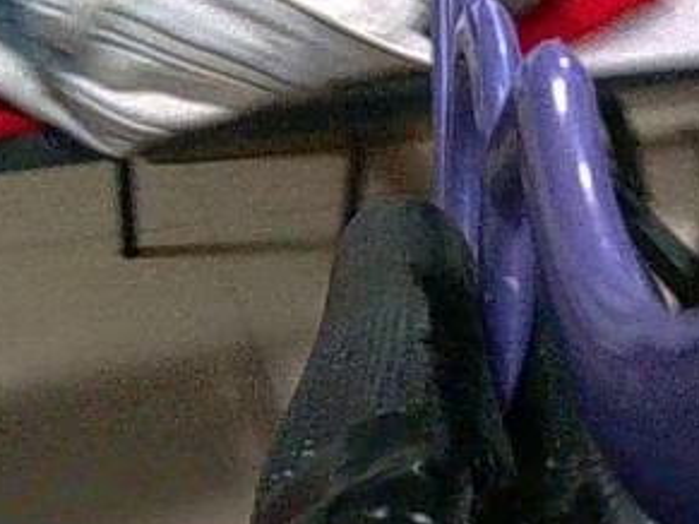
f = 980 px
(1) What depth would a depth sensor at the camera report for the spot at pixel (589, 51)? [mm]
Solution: 421 mm.
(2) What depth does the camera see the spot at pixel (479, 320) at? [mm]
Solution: 73 mm.
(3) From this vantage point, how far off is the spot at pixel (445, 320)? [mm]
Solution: 70 mm.
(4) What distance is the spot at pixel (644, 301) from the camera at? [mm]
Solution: 62 mm.
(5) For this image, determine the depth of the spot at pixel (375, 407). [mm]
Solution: 64 mm.
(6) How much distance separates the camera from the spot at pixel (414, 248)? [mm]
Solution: 78 mm.
